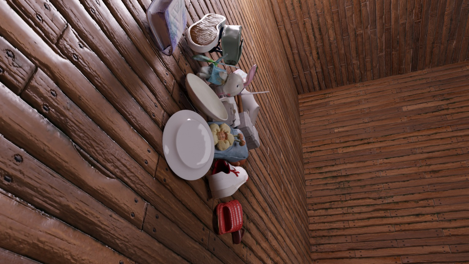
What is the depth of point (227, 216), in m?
1.110
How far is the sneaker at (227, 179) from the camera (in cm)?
112.5
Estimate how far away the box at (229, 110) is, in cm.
113.0
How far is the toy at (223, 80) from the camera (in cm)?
112.5
